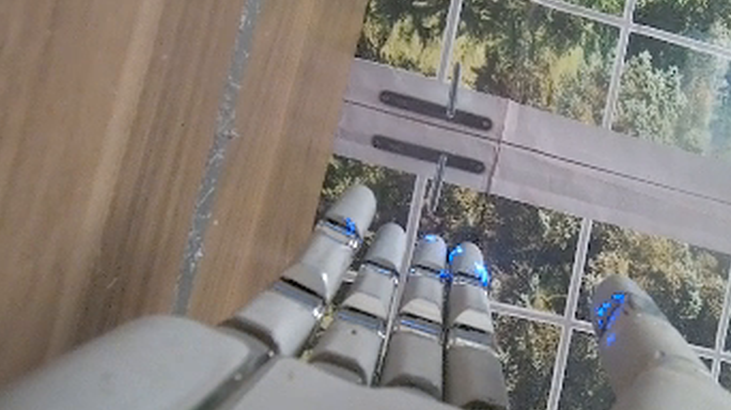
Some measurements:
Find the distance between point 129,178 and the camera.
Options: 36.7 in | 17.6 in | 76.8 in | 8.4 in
8.4 in
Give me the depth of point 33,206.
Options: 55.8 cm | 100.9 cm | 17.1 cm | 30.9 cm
17.1 cm
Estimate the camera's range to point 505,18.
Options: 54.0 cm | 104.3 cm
54.0 cm
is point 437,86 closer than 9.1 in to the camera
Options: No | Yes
No
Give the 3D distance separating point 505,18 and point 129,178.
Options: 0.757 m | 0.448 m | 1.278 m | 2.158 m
0.448 m
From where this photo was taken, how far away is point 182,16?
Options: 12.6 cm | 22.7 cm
22.7 cm
